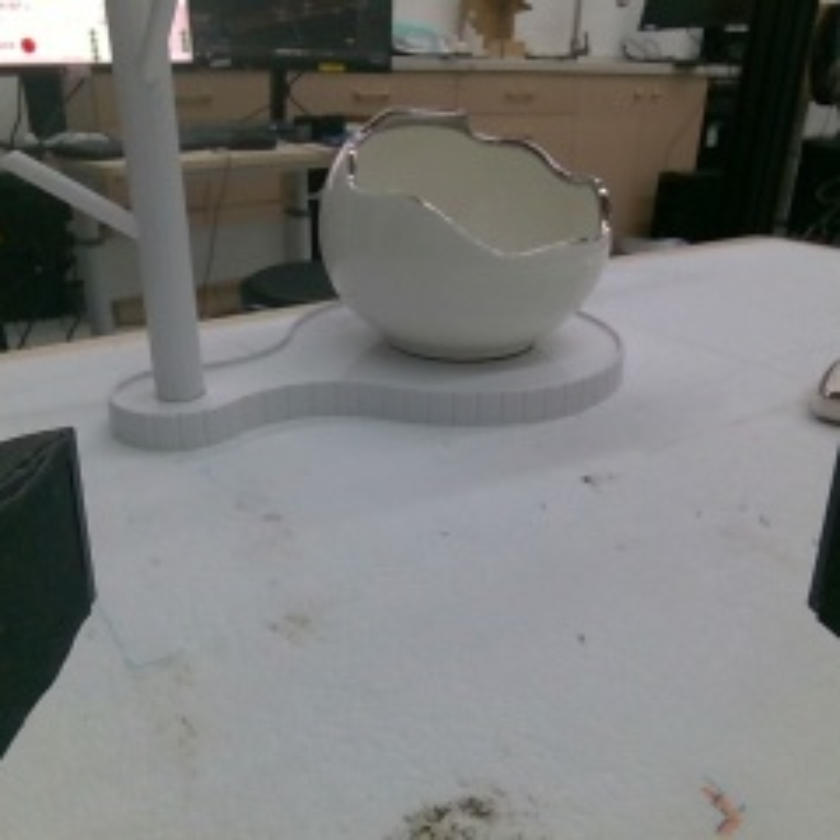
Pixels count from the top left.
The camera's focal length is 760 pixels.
the eggshell-shaped bowl located at <453, 278> span across: 0.121 m
the eggshell-shaped bowl located at <453, 278> distance from lens: 0.310 m
